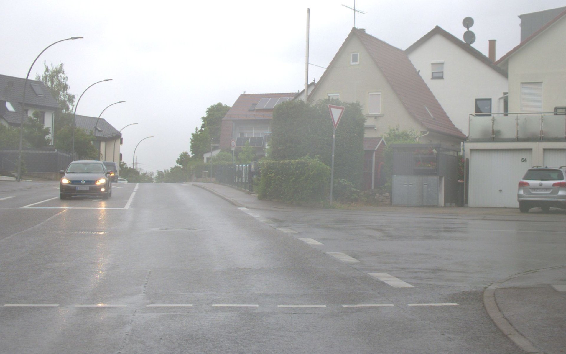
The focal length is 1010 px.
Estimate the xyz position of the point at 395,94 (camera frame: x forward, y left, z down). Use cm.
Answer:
(6099, -688, -475)

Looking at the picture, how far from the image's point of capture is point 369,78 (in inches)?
2438

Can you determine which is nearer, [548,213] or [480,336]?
[480,336]

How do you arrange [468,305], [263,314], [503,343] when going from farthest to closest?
[468,305] > [263,314] > [503,343]

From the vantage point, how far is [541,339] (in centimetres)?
867

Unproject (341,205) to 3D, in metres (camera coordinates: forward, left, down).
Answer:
(31.57, -1.90, 0.99)

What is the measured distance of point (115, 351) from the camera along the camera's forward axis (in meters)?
8.18

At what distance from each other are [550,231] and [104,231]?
637 inches

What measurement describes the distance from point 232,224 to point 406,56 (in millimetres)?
45061

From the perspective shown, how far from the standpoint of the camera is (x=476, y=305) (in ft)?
35.6

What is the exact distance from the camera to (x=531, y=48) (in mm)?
43668

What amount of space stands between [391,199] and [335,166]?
246 inches

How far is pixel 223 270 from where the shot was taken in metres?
14.1

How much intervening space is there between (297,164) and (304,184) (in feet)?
2.43

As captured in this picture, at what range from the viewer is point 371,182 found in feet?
127

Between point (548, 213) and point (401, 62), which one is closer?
point (548, 213)

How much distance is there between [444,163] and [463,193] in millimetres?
2540

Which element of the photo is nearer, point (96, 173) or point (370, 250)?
point (370, 250)

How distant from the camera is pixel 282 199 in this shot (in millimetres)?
33917

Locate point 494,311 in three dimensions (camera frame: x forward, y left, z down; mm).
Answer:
(10232, -2163, 1394)

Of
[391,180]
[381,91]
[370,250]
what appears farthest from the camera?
[381,91]

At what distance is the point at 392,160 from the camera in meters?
41.5

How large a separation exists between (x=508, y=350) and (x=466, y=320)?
1.50 m
